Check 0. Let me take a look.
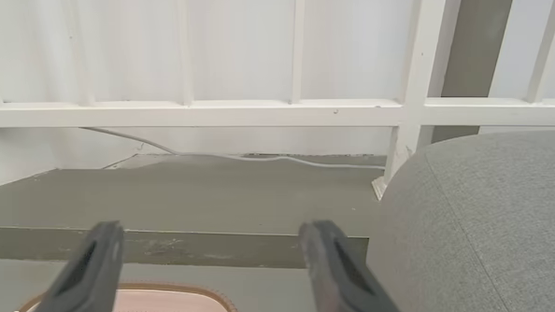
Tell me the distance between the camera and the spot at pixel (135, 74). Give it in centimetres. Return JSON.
{"answer_cm": 105.4}
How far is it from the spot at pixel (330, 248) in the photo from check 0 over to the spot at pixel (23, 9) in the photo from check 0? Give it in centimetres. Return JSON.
{"answer_cm": 97.3}
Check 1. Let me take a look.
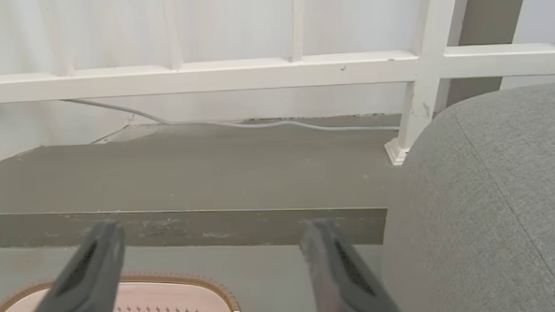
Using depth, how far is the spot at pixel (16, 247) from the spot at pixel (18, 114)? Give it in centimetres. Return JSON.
{"answer_cm": 29.2}
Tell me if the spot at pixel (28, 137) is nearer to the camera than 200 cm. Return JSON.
{"answer": true}
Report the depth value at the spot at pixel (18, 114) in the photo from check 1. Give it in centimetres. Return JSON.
{"answer_cm": 88.5}
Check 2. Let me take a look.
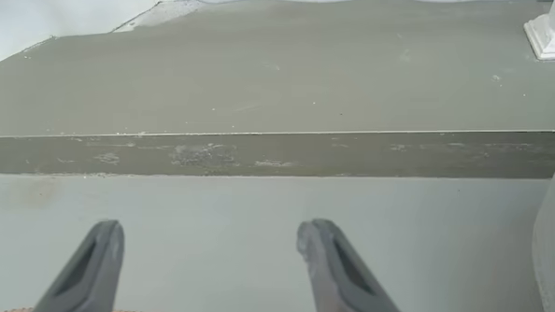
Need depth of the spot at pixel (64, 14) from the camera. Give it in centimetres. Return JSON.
{"answer_cm": 76.2}
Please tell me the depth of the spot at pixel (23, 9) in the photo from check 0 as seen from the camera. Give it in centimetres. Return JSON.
{"answer_cm": 86.5}
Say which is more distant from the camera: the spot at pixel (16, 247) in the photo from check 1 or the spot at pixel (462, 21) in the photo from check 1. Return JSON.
{"answer": "spot at pixel (462, 21) in the photo from check 1"}
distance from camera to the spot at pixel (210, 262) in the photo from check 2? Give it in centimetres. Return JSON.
{"answer_cm": 50.8}
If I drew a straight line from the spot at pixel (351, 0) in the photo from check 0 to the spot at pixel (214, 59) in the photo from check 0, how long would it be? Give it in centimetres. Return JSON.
{"answer_cm": 30.9}
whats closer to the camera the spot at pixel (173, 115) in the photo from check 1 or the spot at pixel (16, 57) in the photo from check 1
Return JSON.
{"answer": "spot at pixel (16, 57) in the photo from check 1"}
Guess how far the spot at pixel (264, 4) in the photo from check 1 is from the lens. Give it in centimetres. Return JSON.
{"answer_cm": 93.7}
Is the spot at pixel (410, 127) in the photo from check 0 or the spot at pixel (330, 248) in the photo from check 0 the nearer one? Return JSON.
{"answer": "spot at pixel (330, 248) in the photo from check 0"}
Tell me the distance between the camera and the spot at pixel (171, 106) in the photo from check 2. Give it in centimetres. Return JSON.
{"answer_cm": 59.7}
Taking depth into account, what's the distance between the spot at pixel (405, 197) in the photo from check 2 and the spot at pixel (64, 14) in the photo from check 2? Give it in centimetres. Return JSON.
{"answer_cm": 62.5}
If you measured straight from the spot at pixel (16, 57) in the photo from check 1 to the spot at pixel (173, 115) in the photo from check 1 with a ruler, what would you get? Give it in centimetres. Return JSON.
{"answer_cm": 34.7}
